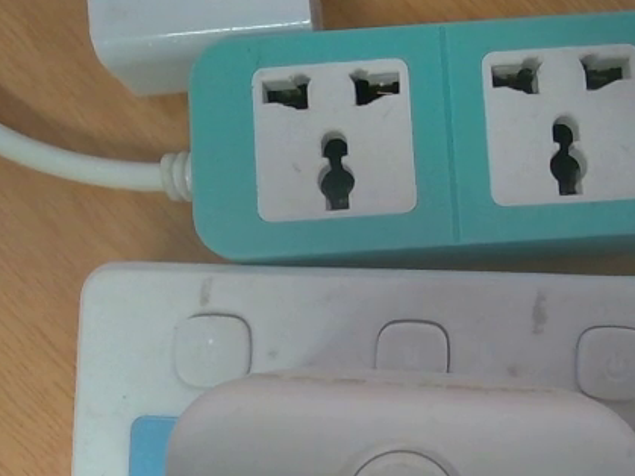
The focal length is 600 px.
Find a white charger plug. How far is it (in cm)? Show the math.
Location: (161, 8)
Opposite edges: (90, 25), (319, 25)
Apparent size = 319 - 90 = 229 px
Actual size ~ 5.1 cm
Distance = focal length * actual size / apparent size = 600 * 5.1 / 229 = 13.4 cm
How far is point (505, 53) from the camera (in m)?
0.126
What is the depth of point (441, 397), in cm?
6.9
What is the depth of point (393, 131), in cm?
12.6
